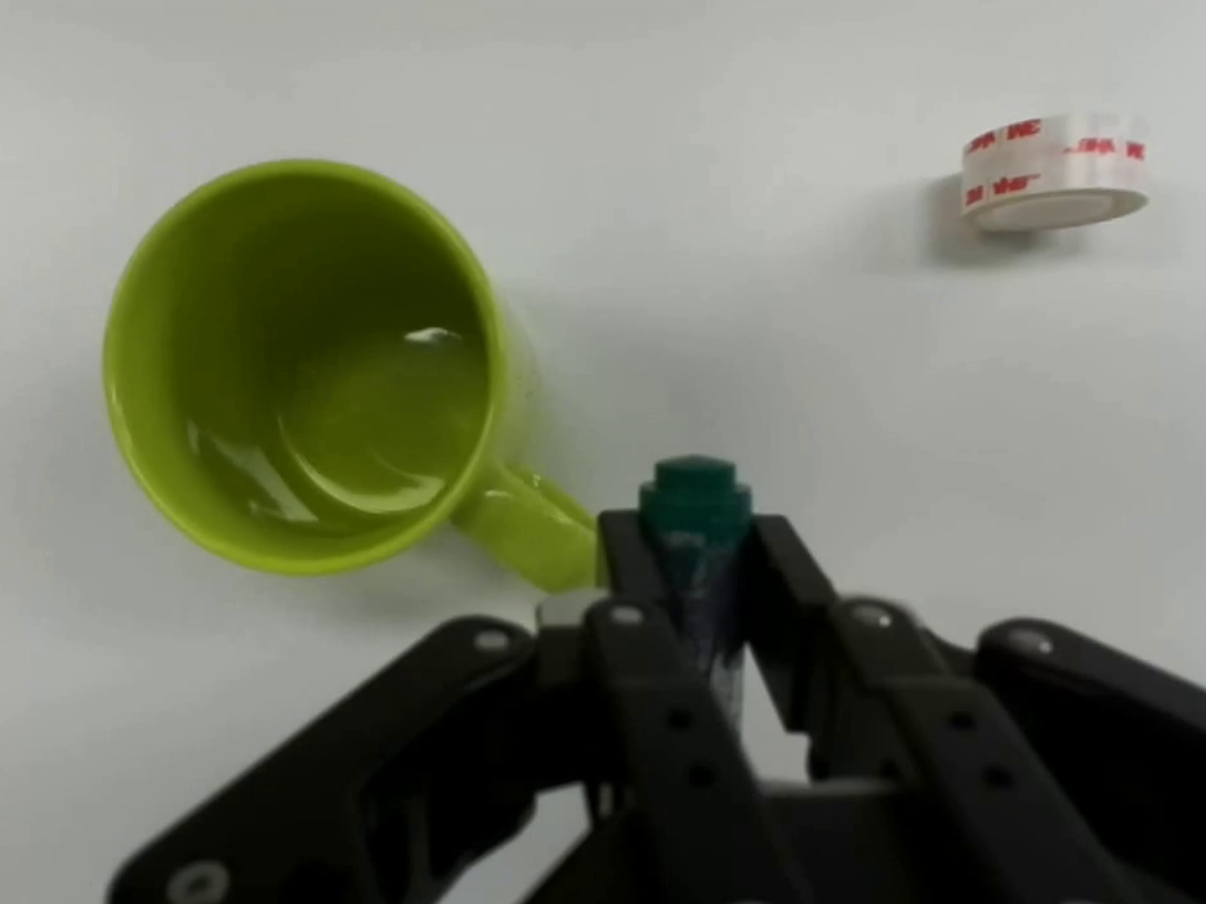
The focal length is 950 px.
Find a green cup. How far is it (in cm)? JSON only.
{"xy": [321, 371], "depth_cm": 28.3}
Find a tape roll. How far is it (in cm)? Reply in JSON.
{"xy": [1054, 171], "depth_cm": 23.2}
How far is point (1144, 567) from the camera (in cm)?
27.2
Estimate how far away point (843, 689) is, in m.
0.118
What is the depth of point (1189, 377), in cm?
26.9
